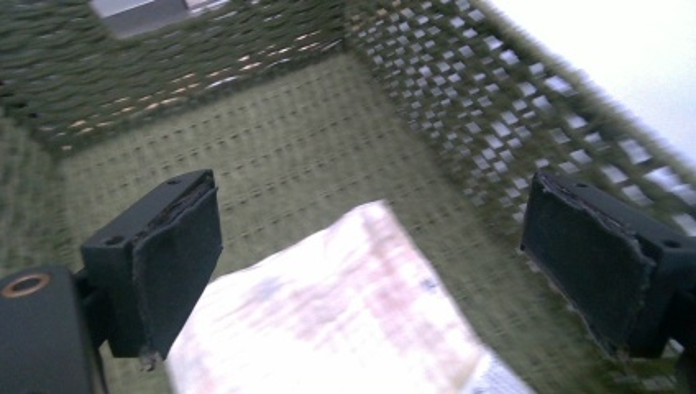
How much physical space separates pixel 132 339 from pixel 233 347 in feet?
0.417

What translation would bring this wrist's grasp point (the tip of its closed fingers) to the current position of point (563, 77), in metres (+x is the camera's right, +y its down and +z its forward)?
(0.076, -0.050, 0.030)

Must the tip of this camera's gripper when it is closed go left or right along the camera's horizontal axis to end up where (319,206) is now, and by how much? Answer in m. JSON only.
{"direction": "left", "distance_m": 0.030}

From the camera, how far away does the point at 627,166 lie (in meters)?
0.132

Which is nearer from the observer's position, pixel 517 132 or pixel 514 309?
pixel 517 132

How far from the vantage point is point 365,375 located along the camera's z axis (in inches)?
6.94

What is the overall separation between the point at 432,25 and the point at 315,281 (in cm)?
15.8

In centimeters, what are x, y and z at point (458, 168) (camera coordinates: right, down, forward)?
(7.3, -1.9, 23.7)

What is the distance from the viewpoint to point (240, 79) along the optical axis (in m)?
0.300

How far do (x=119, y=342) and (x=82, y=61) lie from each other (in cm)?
24.0

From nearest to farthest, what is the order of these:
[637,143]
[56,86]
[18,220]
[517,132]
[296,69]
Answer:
1. [637,143]
2. [517,132]
3. [18,220]
4. [56,86]
5. [296,69]

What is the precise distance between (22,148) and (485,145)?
11.41 inches

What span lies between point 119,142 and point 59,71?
5.9 centimetres

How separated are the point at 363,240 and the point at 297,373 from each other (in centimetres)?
7.5

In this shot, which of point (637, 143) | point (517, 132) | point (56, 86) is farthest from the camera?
point (56, 86)

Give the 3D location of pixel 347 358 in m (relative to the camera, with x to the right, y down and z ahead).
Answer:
(-0.001, 0.081, 0.179)

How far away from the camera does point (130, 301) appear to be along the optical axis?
0.215ft

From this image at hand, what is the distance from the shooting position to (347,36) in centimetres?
30.9

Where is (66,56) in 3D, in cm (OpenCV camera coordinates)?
(-18.0, -9.0, 22.5)

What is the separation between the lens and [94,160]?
26.5cm

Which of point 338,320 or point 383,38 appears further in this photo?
point 383,38

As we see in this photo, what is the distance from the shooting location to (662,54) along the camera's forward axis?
307mm

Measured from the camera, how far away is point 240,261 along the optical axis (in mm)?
225

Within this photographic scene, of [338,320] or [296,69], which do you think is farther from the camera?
[296,69]

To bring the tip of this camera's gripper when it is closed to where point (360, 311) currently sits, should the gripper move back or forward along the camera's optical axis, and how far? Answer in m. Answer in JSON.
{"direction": "forward", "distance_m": 0.074}

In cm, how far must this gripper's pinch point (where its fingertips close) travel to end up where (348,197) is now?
13.4

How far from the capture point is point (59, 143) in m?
0.264
